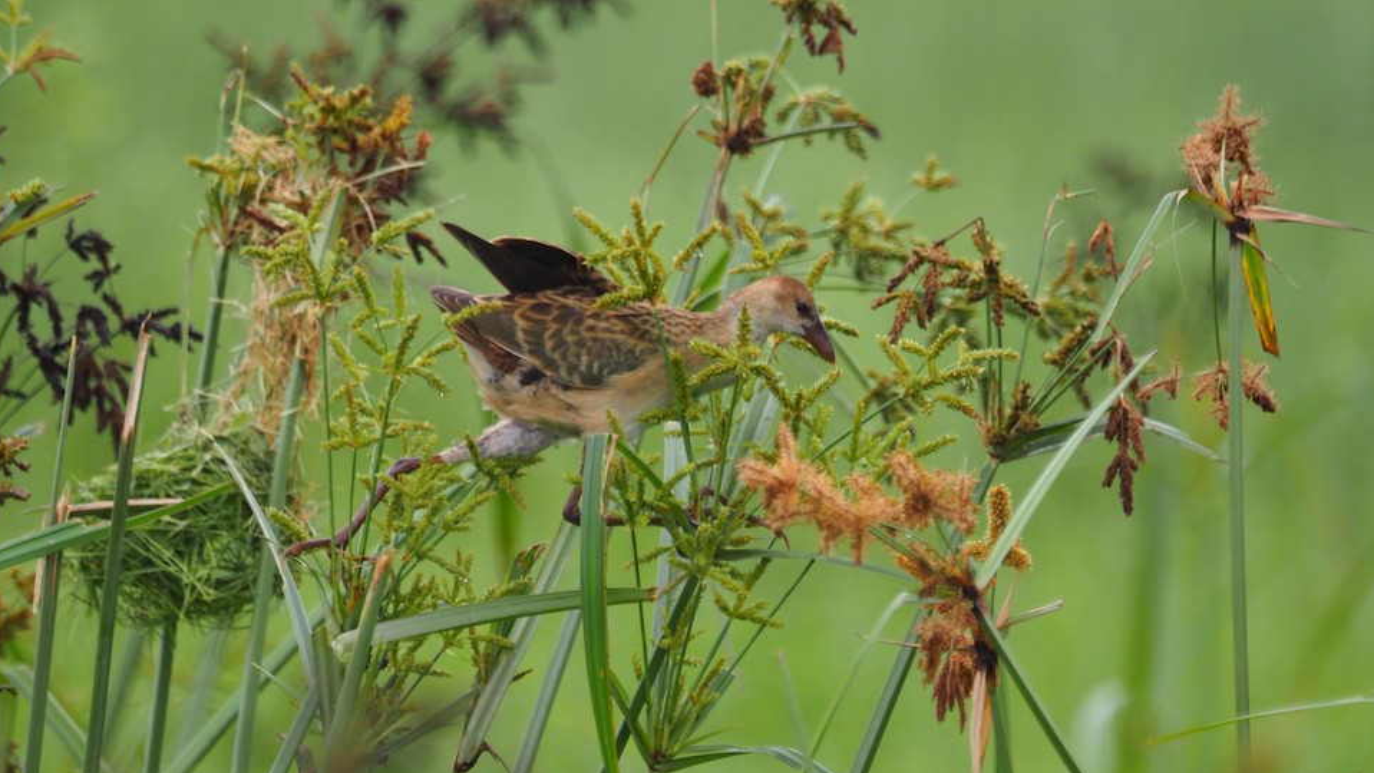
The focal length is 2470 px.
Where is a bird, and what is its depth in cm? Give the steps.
Position in the image: (583, 349)
Endpoints: (334, 538), (813, 300)
Size in pixels = sqrt((813 - 334)^2 + (538 - 300)^2) = 535 px
Real size ≈ 32.3 cm
Distance from the camera = focal length * real size / size in pixels = 2470 * 32.3 / 535 = 149.1 cm
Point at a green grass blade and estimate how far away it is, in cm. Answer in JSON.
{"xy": [1238, 542], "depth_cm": 124.0}
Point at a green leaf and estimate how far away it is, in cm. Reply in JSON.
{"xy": [598, 626], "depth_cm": 116.7}
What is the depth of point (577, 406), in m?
1.473
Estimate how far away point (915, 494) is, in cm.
113.8
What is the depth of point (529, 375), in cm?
150.1
